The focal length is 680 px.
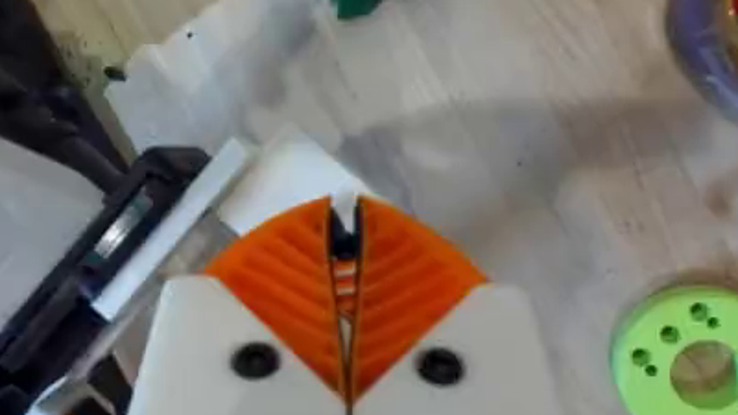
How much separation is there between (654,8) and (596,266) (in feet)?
0.467

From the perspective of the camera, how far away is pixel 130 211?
210mm

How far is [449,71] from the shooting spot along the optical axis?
1.250 feet

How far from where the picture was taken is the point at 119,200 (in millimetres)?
209

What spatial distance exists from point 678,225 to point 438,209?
0.423 ft

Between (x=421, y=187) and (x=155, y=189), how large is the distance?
20.6cm

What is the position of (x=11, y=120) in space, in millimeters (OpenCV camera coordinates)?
(-125, -30, 229)

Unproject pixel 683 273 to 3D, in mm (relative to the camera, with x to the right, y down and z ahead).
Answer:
(171, 36, 381)

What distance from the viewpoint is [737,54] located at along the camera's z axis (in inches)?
10.75

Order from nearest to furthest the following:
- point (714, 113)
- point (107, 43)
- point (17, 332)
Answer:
point (17, 332)
point (714, 113)
point (107, 43)

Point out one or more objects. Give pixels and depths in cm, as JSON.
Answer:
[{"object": "lime-green disc", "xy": [707, 364], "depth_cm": 38.5}]

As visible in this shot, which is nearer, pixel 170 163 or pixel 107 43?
pixel 170 163

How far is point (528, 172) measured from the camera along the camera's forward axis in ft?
1.257

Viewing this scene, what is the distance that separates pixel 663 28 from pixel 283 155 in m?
0.247

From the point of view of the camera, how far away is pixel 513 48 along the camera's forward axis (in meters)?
0.375

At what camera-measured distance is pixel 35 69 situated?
401 millimetres

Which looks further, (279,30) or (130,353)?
(130,353)

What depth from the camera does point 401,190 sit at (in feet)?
1.292
